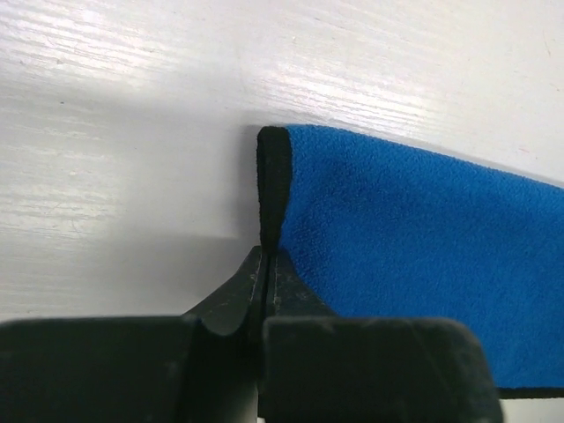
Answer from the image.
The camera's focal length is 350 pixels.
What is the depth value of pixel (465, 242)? 7 inches
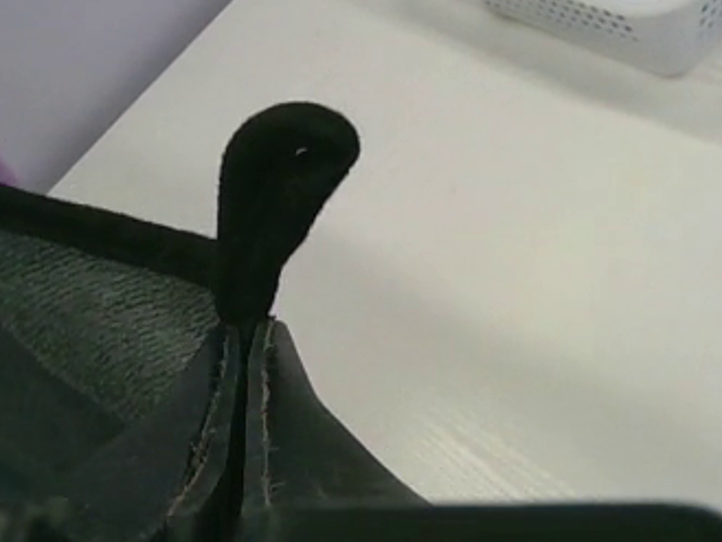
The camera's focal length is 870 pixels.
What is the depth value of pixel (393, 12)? 30 inches
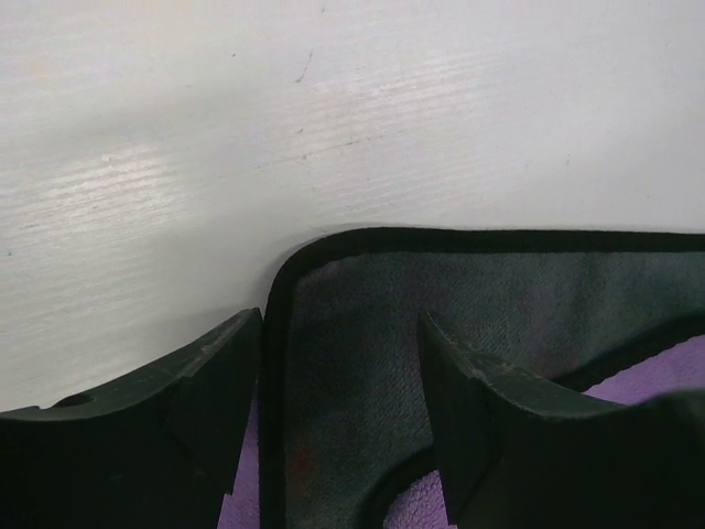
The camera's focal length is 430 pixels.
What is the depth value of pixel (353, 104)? 6 inches
